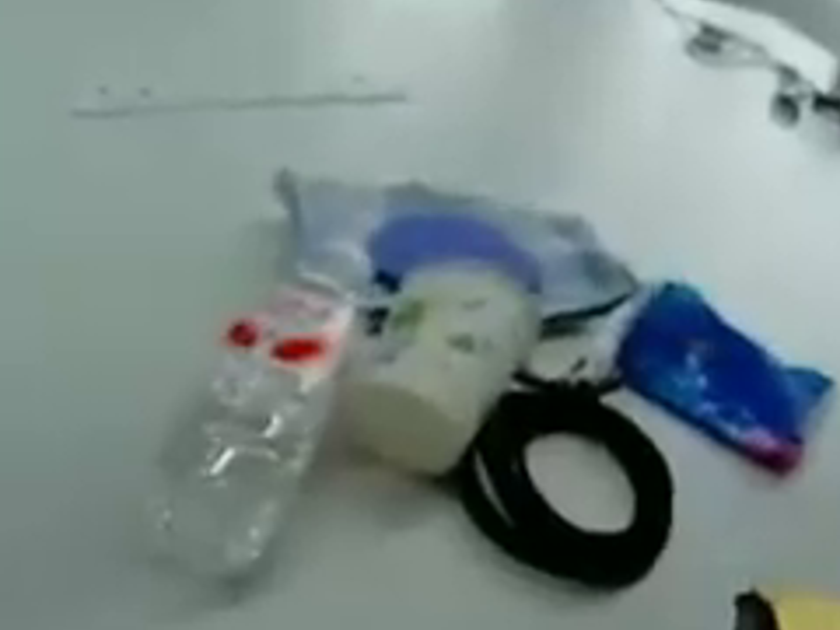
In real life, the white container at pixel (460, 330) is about 101 mm long.
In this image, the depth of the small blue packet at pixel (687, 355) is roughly 408 mm.
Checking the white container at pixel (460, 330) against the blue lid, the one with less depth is the white container.
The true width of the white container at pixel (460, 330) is 57 mm.
